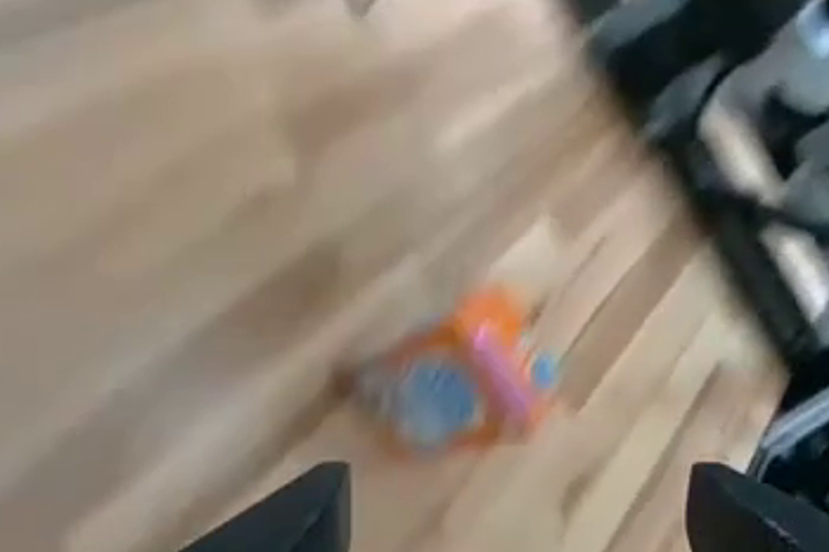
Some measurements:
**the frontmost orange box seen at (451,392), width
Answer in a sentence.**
Edge to edge, the frontmost orange box seen at (451,392) spans 7.3 centimetres.

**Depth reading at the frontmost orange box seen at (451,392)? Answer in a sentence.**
The distance between the lens and the frontmost orange box seen at (451,392) is 41.9 centimetres.

